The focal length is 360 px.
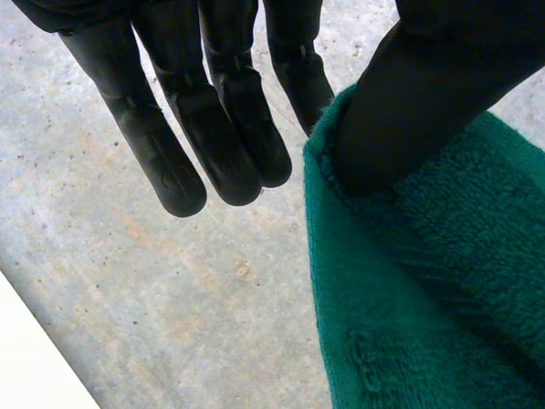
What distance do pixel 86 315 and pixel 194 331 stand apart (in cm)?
19.3

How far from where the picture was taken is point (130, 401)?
58.8cm

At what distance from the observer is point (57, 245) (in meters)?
0.642

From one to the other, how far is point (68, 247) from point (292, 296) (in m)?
0.406

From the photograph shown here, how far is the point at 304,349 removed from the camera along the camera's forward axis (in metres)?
0.584

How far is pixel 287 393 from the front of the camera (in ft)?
1.884

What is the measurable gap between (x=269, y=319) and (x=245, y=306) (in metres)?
0.046

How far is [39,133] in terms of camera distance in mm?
682

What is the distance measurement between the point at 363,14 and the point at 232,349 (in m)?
0.659

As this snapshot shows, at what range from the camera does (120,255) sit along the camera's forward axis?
0.631 meters

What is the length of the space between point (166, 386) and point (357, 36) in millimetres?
710

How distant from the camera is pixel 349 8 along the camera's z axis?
68.7 centimetres

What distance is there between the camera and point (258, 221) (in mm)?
626

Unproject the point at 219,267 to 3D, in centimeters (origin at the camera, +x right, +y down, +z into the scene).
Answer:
(-9.1, 10.7, 61.7)

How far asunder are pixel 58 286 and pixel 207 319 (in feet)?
0.892

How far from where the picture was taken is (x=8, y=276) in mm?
638

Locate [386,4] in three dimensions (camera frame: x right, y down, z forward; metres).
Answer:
(0.221, -0.388, 0.685)

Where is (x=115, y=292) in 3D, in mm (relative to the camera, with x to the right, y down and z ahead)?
(-272, 153, 621)
